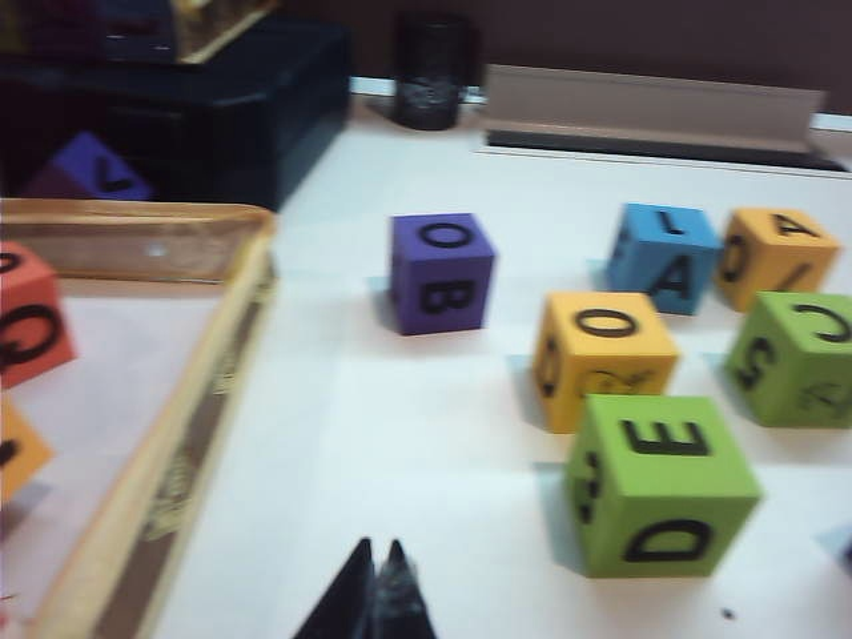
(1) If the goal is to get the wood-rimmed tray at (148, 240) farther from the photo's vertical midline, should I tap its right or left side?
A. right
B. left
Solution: A. right
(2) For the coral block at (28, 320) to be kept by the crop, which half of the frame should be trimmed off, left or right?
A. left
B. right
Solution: B. right
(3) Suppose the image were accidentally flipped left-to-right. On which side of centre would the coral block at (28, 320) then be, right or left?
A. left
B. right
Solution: B. right
